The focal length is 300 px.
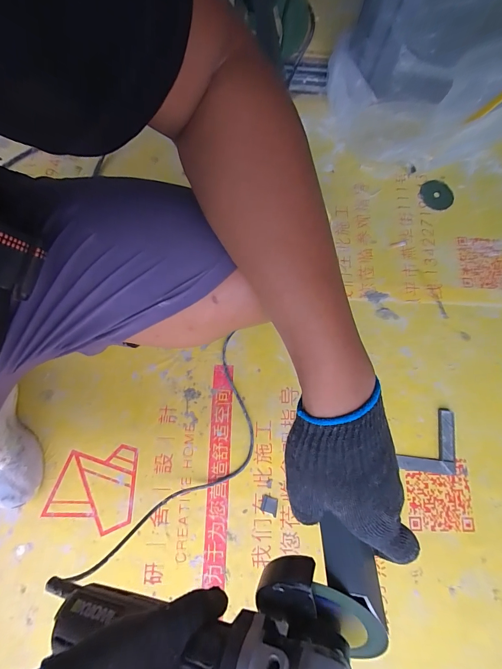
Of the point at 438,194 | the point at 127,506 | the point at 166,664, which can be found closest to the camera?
the point at 166,664

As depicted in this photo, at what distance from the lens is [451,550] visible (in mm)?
616

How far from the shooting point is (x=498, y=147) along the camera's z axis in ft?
2.52

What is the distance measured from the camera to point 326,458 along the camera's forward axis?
20.7 centimetres

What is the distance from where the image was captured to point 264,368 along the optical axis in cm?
69.1

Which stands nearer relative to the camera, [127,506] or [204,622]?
[204,622]

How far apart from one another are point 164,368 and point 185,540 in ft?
1.12

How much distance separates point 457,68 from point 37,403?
1.18 metres

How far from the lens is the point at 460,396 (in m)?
0.67

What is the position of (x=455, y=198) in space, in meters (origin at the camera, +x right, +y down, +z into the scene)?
(0.523, -0.348, 0.781)

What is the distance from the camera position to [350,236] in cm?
77.4

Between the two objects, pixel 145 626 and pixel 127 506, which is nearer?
pixel 145 626

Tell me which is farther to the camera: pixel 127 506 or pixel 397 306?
pixel 397 306

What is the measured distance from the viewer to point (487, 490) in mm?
643

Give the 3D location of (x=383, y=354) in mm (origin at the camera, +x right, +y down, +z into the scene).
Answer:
(306, 47, 706)

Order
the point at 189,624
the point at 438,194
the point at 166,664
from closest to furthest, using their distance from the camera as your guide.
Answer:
the point at 166,664, the point at 189,624, the point at 438,194

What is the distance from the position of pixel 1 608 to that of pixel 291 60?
1384 millimetres

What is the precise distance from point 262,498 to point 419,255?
67.7 cm

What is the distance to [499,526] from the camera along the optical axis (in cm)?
62.9

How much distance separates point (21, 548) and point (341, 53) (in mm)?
1311

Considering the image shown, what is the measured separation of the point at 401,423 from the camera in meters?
0.67

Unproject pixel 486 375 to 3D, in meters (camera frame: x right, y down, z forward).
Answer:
(0.526, 0.092, 0.682)

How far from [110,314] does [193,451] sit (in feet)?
1.44
